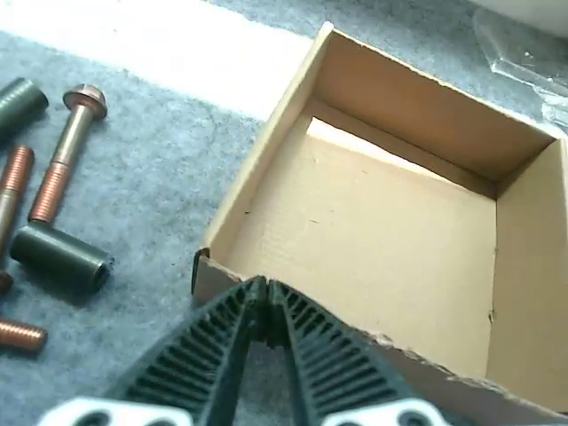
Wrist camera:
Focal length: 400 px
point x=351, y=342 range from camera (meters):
0.10
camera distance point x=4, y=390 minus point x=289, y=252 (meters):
-0.06
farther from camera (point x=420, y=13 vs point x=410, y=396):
point x=420, y=13
